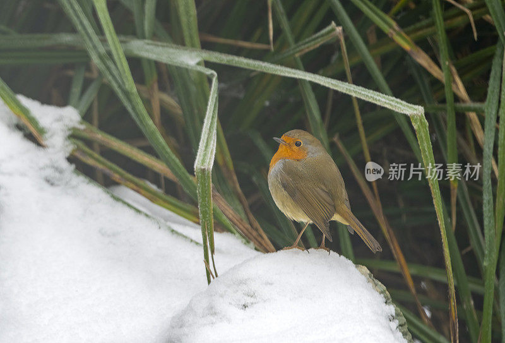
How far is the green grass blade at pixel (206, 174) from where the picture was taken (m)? 0.586 metres.
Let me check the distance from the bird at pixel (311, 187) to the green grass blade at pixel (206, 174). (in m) 0.172 metres.
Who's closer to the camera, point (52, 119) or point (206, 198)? Point (206, 198).
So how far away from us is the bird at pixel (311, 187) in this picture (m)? 0.732 metres.
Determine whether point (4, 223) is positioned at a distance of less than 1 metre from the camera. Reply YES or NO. YES.
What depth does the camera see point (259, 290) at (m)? 0.659 metres.
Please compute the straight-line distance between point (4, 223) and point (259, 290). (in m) 0.257 metres.
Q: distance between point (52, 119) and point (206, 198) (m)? 0.294 metres.
